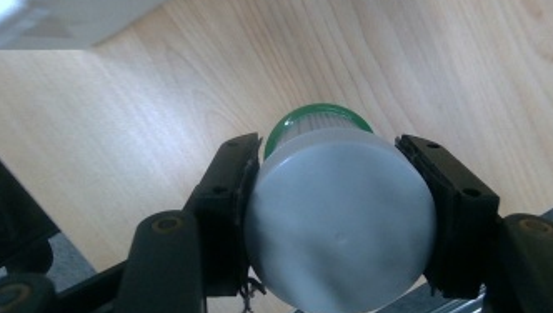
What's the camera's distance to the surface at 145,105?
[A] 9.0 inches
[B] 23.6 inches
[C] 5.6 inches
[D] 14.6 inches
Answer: [A]
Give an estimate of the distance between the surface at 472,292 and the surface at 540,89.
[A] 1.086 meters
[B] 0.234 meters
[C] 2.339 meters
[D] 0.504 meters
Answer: [B]
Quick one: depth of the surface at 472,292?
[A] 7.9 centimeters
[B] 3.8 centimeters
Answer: [A]
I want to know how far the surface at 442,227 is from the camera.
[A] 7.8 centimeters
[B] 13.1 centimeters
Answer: [A]
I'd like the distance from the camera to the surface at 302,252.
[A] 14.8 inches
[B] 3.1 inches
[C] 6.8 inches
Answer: [B]
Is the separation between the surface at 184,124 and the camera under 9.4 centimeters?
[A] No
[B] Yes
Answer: [A]
